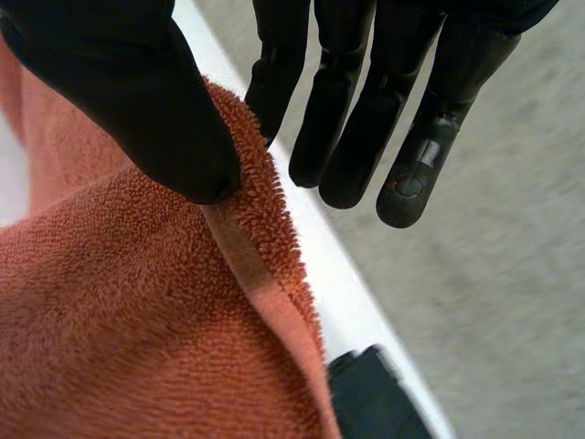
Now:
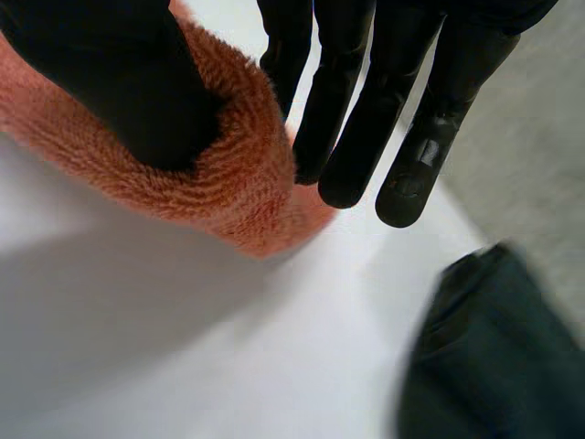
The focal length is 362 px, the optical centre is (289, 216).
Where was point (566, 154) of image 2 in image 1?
[452, 266]
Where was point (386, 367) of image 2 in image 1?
out of view
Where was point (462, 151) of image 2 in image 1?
[377, 253]
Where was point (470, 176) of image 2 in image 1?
[383, 274]
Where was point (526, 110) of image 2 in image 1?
[423, 228]
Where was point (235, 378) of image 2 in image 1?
out of view
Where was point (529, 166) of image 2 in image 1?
[426, 273]
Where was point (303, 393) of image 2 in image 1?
out of view
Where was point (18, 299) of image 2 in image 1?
out of view
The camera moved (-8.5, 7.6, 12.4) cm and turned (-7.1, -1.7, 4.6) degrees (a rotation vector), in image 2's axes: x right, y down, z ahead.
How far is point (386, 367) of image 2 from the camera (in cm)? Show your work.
Same point in image 1: out of view, so can't triangulate
Estimated depth ≈ 24.8 cm
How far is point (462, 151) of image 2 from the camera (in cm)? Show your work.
Same point in image 1: (377, 253)
Lens distortion: small
Without the rotation = (377, 253) rotated by (7.1, 1.7, -4.6) degrees = (389, 201)
Disparity in x = 389 - 462 = -73 px
Pixels from centre = 389 - 289 = 100 px
Depth = (focal length · move right - pixels from centre · move ahead) / disparity = (362 · (-8.5) - 100 · 12.4) / (-73) = (-3077 - 1240) / (-73) = -4317 / (-73) = 59.1 cm
